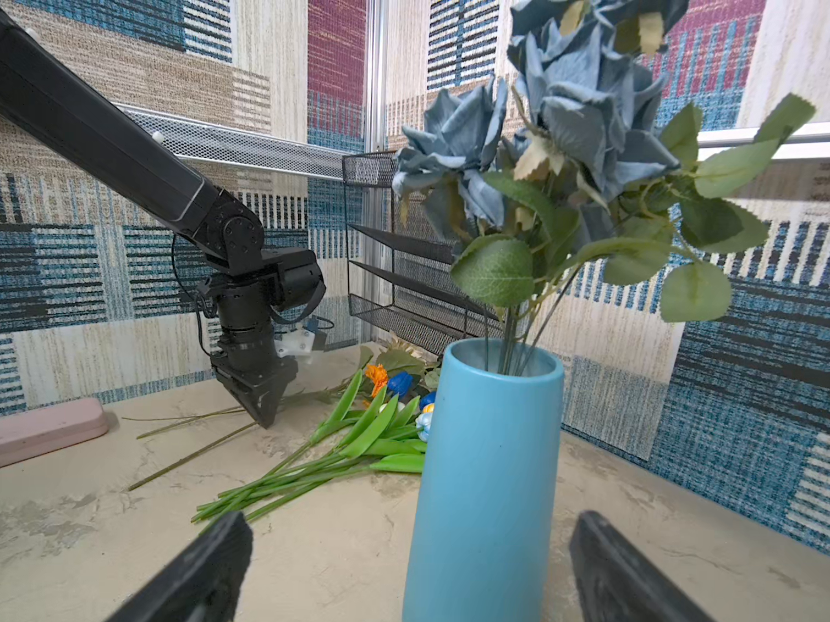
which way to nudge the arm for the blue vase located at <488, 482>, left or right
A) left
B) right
B) right
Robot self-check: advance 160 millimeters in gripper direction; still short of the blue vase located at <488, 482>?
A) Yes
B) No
B) No
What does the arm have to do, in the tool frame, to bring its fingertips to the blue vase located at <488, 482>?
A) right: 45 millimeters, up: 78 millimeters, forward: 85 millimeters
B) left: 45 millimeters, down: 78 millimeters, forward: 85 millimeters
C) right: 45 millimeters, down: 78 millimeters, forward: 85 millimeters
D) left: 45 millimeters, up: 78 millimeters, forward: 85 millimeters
C) right: 45 millimeters, down: 78 millimeters, forward: 85 millimeters
